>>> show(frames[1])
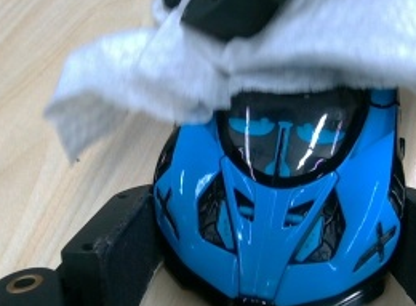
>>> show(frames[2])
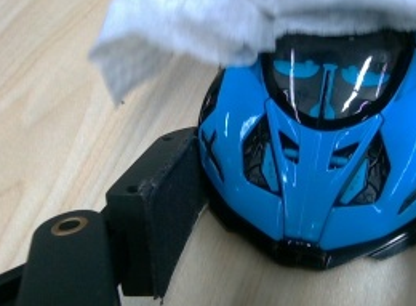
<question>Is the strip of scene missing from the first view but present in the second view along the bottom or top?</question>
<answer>bottom</answer>
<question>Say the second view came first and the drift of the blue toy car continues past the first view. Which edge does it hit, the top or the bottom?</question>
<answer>the bottom</answer>
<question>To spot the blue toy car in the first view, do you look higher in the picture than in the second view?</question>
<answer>no</answer>
